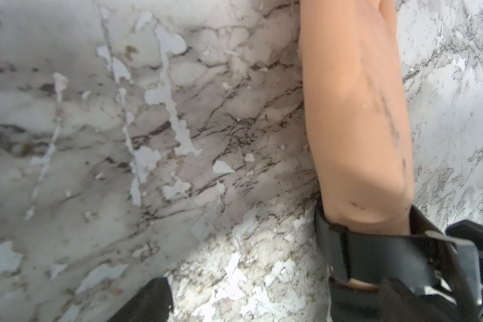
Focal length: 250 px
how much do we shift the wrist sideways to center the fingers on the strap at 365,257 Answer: 0.042 meters to the right.
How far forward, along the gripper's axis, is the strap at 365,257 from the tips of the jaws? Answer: 0.018 meters.
